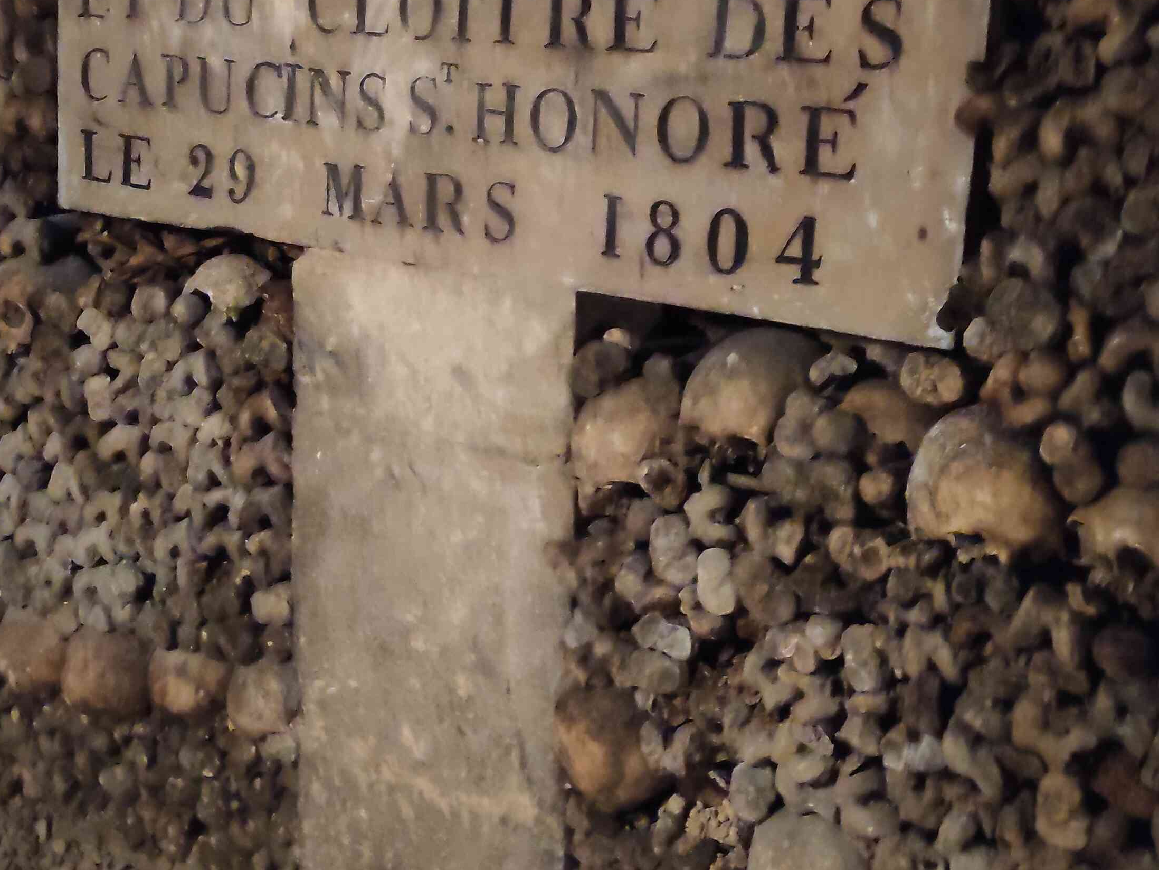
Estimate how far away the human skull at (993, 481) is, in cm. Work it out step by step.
Endpoints: (906, 496), (1056, 496)
Actual size ≈ 13.5 cm
Apparent size = 1056 − 906 = 150 px
Focal length ≈ 1760 px
Depth = focal length × actual size ÷ apparent size = 1760 × 13.5 ÷ 150 = 158.4 cm
